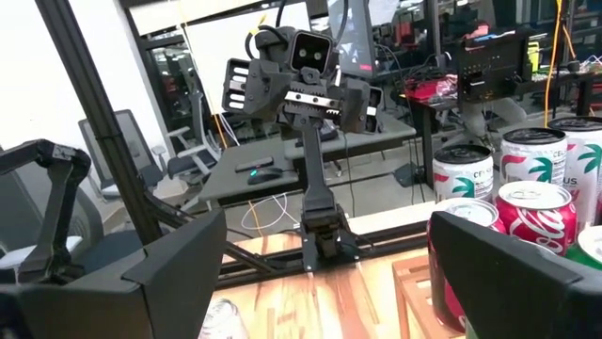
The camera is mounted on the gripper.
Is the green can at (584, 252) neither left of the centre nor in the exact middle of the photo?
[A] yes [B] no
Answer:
[A] yes
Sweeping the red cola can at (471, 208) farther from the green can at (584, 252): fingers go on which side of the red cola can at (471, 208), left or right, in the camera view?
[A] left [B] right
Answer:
[B] right
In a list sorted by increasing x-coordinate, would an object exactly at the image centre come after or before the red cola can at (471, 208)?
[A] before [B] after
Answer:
[A] before
